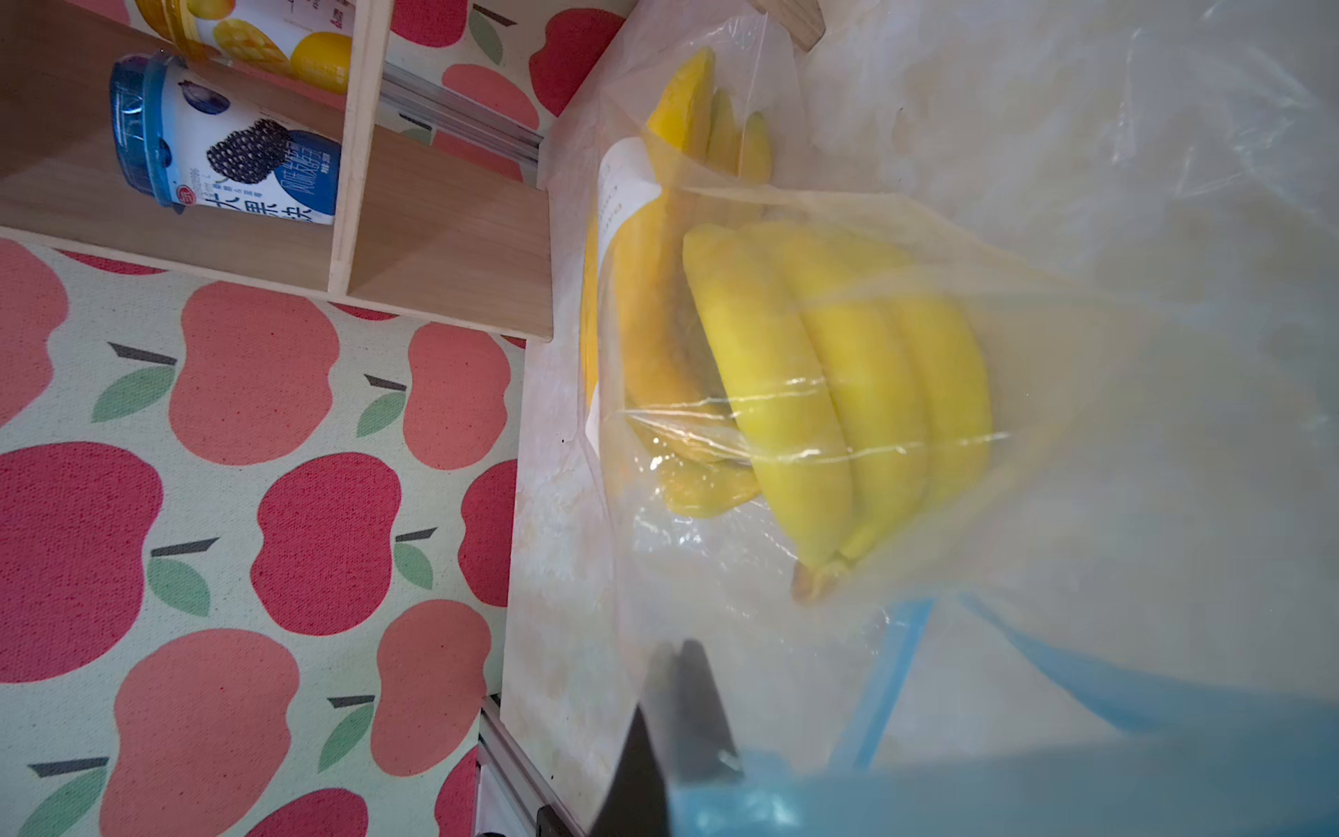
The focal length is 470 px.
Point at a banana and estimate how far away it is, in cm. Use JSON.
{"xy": [769, 367], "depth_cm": 14.4}
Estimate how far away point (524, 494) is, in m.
0.574
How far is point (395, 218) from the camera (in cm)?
48.0
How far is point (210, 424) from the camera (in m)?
0.489
